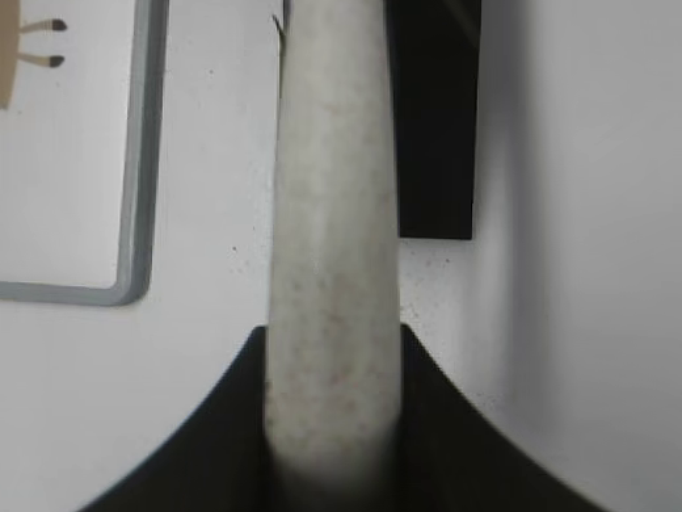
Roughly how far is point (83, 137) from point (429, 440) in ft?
0.782

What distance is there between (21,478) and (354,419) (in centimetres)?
25.1

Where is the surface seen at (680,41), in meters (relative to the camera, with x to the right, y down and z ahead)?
(0.127, -0.081, 0.242)

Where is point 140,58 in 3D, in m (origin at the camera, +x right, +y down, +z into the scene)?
(-0.084, -0.083, 0.269)

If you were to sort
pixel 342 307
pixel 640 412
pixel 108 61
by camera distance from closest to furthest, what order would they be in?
pixel 342 307 → pixel 640 412 → pixel 108 61

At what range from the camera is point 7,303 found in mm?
284

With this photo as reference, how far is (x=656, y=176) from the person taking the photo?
0.244 meters

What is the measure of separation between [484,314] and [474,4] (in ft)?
0.398

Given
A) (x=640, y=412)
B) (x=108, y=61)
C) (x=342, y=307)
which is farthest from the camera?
(x=108, y=61)

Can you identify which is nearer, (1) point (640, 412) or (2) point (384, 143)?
(2) point (384, 143)

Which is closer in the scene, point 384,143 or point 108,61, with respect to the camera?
point 384,143

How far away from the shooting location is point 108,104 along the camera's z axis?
0.271 metres

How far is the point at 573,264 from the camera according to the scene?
9.79 inches

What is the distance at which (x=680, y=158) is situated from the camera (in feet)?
0.796

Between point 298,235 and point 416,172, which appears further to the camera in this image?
point 416,172

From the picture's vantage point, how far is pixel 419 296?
258 millimetres

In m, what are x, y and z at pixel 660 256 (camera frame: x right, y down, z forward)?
(0.120, 0.000, 0.244)

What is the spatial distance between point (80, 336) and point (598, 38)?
0.244m

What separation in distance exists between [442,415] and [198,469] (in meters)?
0.033

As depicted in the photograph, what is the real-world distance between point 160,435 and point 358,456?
0.207m

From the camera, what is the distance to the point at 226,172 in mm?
270

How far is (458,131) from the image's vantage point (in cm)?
25.2

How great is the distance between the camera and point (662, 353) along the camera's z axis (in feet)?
0.802
